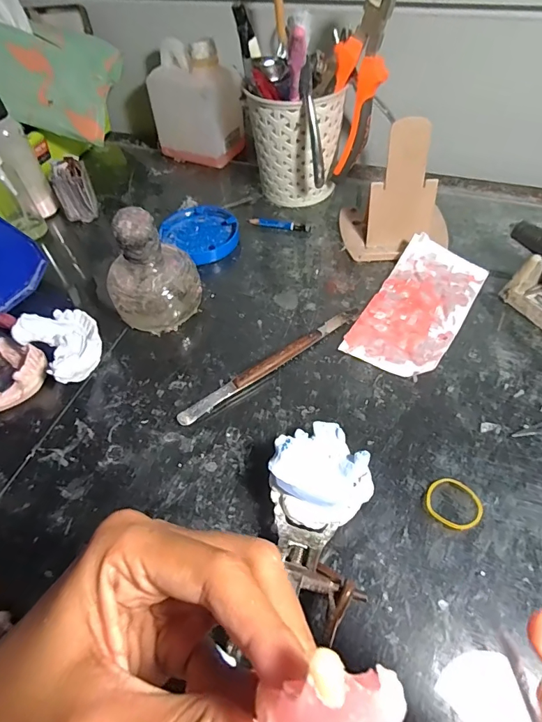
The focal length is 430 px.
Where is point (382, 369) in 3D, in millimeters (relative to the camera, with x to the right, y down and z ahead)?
(87, 6, 334)

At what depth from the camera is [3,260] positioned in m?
0.378

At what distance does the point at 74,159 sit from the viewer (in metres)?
0.454

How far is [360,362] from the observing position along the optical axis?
0.339 meters

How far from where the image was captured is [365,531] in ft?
0.867

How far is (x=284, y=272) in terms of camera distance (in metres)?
0.412

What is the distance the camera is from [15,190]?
429 millimetres

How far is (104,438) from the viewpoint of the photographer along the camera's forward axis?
31.3 cm

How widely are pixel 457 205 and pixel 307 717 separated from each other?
1.568 feet

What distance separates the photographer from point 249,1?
447 millimetres

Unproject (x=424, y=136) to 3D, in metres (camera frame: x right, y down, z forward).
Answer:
(0.127, -0.187, 0.358)

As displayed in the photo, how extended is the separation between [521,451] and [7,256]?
1.446 ft

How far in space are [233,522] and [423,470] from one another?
130mm

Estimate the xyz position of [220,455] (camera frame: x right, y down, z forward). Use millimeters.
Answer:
(-36, 66, 299)

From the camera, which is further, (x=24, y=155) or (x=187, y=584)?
(x=24, y=155)

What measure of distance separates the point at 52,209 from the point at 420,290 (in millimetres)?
411

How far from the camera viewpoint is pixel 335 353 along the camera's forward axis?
13.65 inches

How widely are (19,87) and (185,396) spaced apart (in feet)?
1.259

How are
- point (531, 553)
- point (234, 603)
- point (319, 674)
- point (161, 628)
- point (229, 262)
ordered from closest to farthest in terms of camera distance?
point (319, 674) < point (234, 603) < point (161, 628) < point (531, 553) < point (229, 262)

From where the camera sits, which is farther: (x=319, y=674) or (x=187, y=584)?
(x=187, y=584)

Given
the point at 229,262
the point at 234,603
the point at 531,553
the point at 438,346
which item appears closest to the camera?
the point at 234,603

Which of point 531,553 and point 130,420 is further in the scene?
point 130,420

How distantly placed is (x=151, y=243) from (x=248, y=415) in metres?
0.148
